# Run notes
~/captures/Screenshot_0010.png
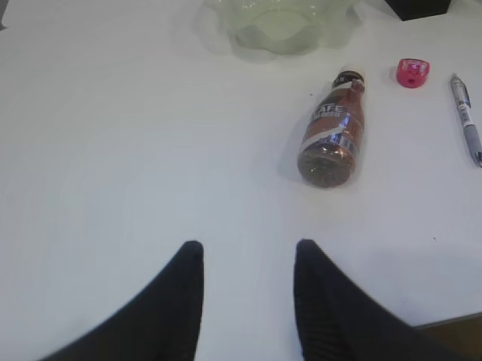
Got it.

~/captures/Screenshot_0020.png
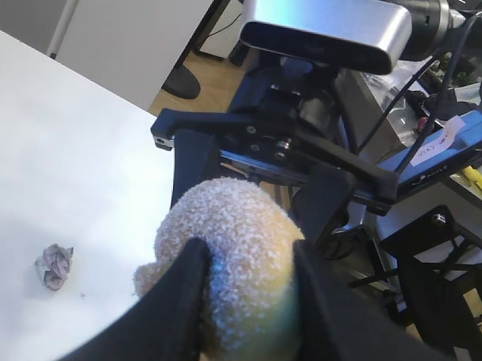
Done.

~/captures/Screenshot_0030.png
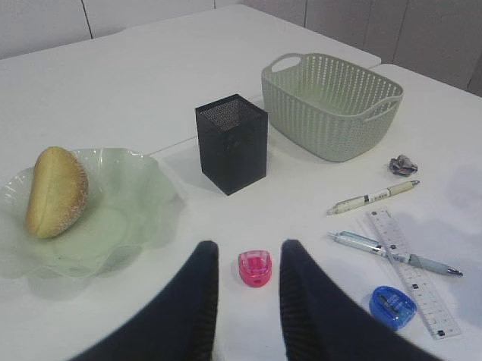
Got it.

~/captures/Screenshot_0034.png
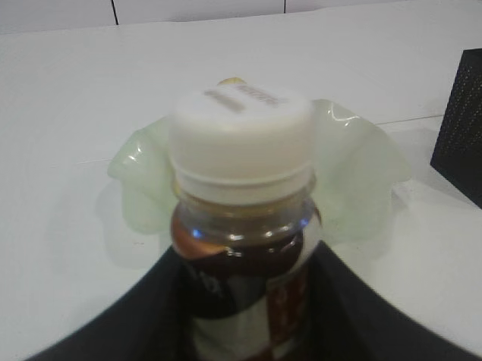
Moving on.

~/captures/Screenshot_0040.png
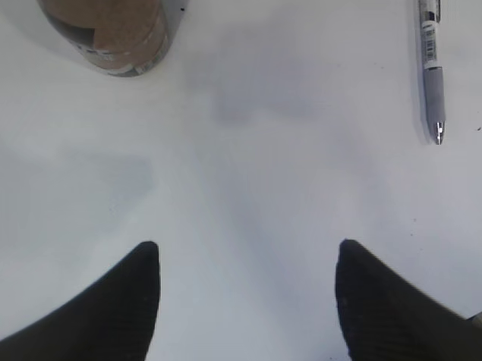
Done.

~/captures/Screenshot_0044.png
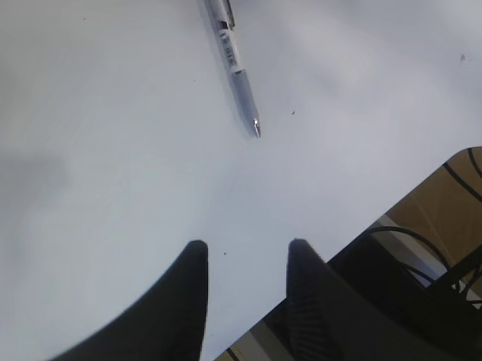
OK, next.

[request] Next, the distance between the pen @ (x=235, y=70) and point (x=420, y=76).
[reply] about 17.7 cm
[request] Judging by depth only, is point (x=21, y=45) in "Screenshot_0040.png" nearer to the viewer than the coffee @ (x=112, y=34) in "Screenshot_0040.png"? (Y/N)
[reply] N
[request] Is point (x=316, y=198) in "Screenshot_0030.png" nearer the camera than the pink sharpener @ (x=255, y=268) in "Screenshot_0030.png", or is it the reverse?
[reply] the pink sharpener @ (x=255, y=268) in "Screenshot_0030.png"
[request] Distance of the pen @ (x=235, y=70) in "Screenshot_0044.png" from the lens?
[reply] about 29.4 cm
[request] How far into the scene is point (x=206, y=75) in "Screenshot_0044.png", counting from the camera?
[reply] about 29.8 cm
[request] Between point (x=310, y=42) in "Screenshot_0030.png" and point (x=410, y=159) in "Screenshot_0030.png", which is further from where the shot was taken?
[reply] point (x=310, y=42) in "Screenshot_0030.png"
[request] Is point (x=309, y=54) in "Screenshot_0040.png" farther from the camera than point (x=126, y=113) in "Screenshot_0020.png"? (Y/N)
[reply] N
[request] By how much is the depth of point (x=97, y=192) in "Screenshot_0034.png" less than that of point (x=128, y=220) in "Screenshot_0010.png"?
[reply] 5.4 cm
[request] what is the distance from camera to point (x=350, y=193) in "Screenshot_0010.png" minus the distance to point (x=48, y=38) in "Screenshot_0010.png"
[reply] about -21.4 cm
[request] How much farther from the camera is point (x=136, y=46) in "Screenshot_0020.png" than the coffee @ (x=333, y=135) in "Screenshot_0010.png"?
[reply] 107.5 cm
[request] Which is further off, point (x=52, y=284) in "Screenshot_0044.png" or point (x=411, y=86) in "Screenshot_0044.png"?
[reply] point (x=411, y=86) in "Screenshot_0044.png"
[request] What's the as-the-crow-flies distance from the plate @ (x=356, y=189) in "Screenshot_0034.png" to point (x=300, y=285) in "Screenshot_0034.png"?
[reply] about 21.0 cm
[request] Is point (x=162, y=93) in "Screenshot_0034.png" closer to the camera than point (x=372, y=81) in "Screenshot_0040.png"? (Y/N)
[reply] N
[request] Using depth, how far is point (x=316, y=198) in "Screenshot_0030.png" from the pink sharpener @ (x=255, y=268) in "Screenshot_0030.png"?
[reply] about 15.4 cm
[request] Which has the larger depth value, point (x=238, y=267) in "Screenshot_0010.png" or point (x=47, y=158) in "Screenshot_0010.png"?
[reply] point (x=47, y=158) in "Screenshot_0010.png"
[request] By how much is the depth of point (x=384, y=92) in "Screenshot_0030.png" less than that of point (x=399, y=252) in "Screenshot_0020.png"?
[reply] 110.7 cm
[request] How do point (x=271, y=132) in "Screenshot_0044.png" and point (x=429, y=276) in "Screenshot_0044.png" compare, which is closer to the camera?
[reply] point (x=271, y=132) in "Screenshot_0044.png"
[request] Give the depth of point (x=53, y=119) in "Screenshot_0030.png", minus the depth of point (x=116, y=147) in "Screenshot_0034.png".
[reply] 29.1 cm
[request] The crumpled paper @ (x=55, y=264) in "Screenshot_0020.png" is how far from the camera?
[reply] about 38.4 cm
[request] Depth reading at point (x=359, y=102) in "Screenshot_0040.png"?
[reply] about 27.3 cm
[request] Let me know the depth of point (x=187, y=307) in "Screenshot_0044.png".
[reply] about 8.6 cm
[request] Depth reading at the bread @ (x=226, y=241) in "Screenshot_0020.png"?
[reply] about 9.8 cm
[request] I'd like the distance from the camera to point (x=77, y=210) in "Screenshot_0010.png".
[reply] about 40.8 cm
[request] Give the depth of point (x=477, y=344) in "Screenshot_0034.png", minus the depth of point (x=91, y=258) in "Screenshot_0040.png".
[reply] -4.6 cm
